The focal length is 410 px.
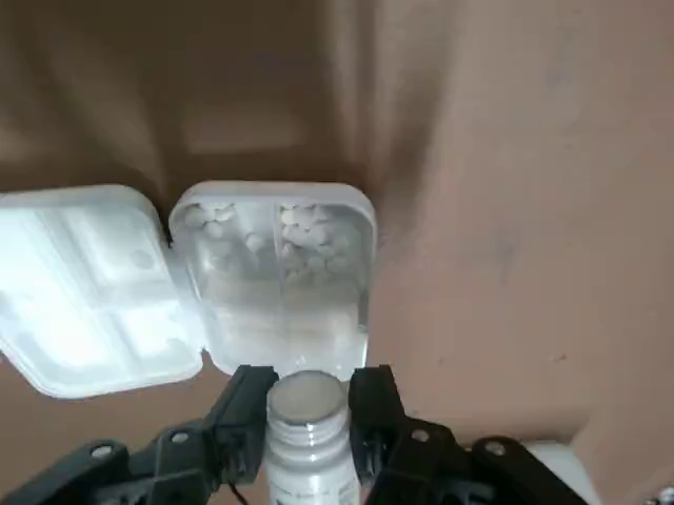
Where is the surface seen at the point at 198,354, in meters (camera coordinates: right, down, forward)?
(-0.069, 0.047, 0.197)

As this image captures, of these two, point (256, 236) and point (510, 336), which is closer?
point (256, 236)

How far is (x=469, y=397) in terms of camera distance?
0.913ft

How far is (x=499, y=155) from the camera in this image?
15.4cm

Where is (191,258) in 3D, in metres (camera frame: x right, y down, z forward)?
(-0.058, 0.001, 0.157)

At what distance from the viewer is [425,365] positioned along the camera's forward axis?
0.812 feet

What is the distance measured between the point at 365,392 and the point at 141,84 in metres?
0.12

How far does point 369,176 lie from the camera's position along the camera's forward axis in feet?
0.51

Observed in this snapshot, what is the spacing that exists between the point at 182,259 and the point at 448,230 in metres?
0.11

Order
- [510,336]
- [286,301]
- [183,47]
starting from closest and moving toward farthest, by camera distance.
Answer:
[183,47]
[286,301]
[510,336]

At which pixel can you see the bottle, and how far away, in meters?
(308, 425), 0.112 meters

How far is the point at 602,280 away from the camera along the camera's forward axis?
208 millimetres

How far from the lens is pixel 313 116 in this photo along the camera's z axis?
0.14 meters

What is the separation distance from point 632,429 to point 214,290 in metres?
0.36

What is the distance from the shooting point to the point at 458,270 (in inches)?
7.65

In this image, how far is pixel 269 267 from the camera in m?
0.16

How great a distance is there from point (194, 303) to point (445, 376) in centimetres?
16.3

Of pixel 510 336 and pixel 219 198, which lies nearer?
pixel 219 198
